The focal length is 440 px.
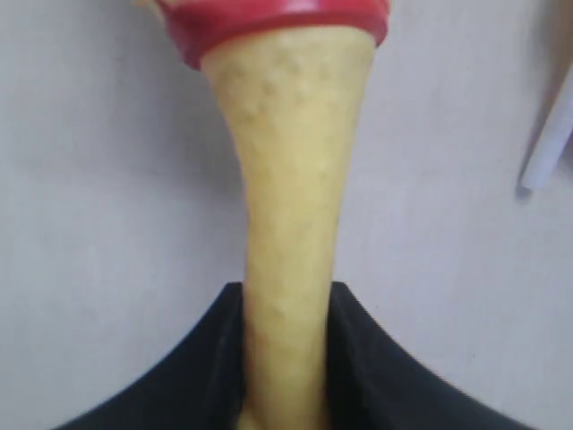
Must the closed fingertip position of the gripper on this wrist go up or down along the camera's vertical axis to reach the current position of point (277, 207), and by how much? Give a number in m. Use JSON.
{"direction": "up", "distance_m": 0.030}

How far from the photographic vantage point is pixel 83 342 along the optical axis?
223 millimetres

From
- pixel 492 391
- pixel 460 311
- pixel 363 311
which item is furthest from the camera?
pixel 492 391

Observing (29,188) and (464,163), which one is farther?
(464,163)

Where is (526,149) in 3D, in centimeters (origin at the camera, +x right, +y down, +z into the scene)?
(12.8, -2.5, 23.6)

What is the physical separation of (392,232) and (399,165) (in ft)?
0.121

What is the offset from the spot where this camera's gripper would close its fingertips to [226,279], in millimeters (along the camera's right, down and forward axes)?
(-29, 11, 106)

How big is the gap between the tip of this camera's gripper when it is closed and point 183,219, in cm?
10.5

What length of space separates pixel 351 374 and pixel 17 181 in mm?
173

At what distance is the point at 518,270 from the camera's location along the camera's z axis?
260 mm

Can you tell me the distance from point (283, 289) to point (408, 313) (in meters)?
0.187

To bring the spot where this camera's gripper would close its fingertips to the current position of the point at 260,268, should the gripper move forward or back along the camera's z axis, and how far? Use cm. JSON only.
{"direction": "back", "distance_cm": 3.1}

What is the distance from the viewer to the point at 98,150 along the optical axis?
0.194 metres

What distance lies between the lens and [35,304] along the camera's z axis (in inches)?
8.33

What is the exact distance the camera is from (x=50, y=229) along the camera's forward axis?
0.661 ft

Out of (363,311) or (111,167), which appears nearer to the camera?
(363,311)

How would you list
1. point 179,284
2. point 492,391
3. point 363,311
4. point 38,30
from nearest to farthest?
point 363,311 < point 38,30 < point 179,284 < point 492,391

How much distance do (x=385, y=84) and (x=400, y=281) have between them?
10.9 cm

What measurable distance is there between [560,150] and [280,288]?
0.217 metres

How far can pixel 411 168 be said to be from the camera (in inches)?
8.90

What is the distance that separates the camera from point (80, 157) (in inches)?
7.62

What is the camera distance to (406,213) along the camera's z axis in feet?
0.767

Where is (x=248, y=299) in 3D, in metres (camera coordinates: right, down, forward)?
(-0.008, 0.022, 0.093)

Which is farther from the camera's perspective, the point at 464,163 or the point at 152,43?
the point at 464,163

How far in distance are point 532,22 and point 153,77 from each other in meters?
0.179

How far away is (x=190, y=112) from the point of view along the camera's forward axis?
0.196m

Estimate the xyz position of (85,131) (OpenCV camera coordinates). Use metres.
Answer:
(-0.085, -0.028, 0.190)
